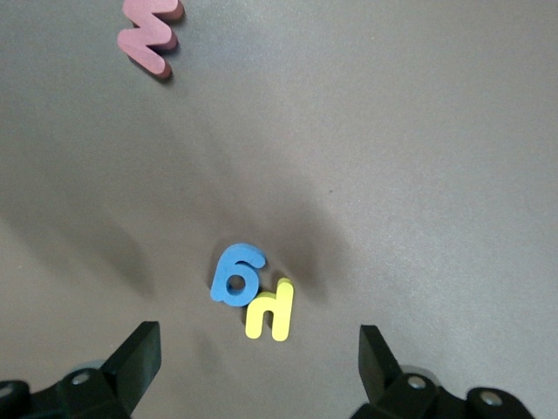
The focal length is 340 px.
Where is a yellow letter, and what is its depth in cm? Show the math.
Position in the image: (277, 303)
Edges: (248, 305), (291, 311)
Apparent size = sqrt((291 - 248)^2 + (311 - 305)^2) = 43 px
Physical size ≈ 2.2 cm
Distance = focal length * physical size / apparent size = 340 * 2.2 / 43 = 17.4 cm
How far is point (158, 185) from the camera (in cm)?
17.1
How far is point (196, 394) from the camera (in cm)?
19.3
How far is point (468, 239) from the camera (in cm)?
17.5
